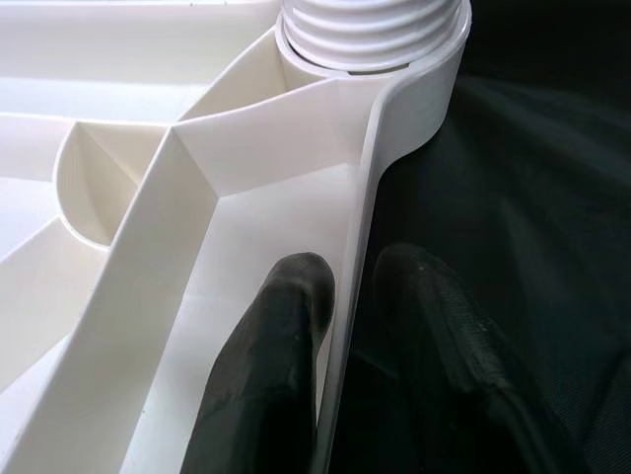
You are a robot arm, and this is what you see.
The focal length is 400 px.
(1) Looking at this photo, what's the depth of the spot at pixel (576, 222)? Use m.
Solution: about 0.127 m
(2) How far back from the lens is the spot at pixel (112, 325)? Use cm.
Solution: about 11.2 cm
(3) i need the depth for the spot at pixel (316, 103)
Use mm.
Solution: about 132 mm
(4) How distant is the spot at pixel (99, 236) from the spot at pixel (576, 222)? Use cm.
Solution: about 16.0 cm
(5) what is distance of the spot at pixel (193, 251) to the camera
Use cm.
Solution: about 15.0 cm
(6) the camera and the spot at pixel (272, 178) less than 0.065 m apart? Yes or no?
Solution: no
